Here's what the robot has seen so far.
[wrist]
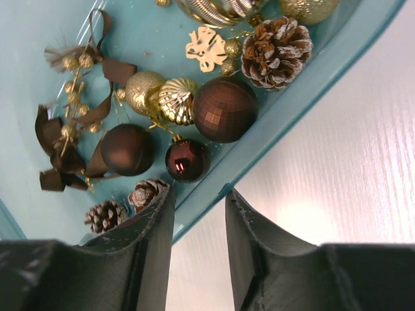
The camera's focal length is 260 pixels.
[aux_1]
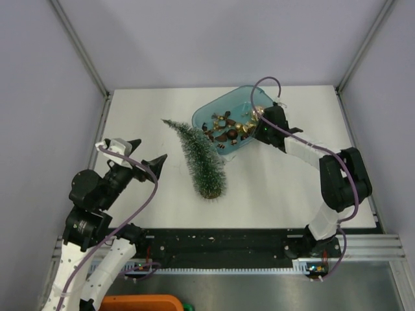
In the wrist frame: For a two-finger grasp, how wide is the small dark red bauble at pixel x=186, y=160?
Something like 3.4 cm.
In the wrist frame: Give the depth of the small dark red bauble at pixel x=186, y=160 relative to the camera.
19.1 cm or so.
